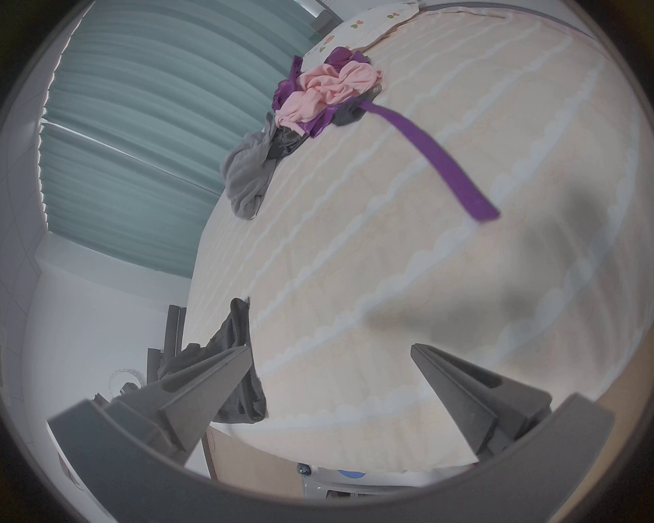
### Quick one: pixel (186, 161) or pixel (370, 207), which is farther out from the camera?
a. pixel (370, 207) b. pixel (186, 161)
b

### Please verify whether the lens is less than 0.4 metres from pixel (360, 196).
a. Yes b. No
a

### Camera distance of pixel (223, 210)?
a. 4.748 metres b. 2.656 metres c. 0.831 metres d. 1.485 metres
c

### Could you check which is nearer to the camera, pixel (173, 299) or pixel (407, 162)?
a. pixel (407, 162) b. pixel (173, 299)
a

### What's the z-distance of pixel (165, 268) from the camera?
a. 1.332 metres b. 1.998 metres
b

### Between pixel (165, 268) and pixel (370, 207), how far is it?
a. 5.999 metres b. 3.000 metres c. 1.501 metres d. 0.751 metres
b

